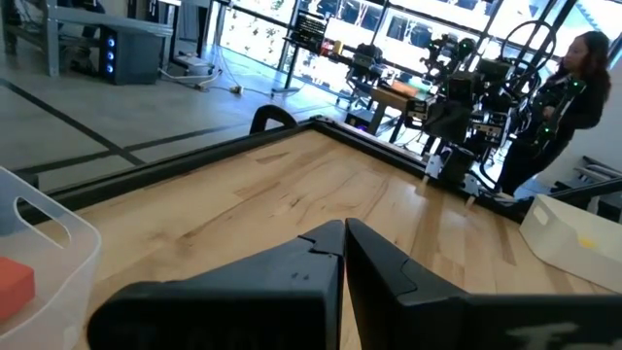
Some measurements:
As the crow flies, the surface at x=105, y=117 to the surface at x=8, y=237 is 254 cm.
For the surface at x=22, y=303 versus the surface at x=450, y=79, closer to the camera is the surface at x=22, y=303.
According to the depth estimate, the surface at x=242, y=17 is 445 cm from the camera.
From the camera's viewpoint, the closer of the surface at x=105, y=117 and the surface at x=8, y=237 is the surface at x=8, y=237.
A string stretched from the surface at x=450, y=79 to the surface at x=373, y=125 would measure 177 cm.
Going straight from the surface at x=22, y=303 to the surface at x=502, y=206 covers 78 cm.
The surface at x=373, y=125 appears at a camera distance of 230 cm.
